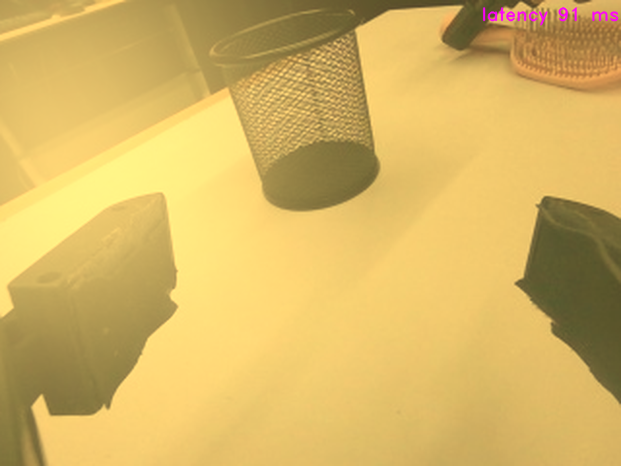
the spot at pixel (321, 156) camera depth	10.0 inches.
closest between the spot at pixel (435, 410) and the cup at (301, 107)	The spot at pixel (435, 410).
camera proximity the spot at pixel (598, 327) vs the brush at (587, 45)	The spot at pixel (598, 327).
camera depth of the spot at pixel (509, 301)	7.0 inches.
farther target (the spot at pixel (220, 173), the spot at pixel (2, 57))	The spot at pixel (2, 57).
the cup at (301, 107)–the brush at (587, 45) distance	10.8 inches.
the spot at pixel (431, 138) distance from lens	12.2 inches.
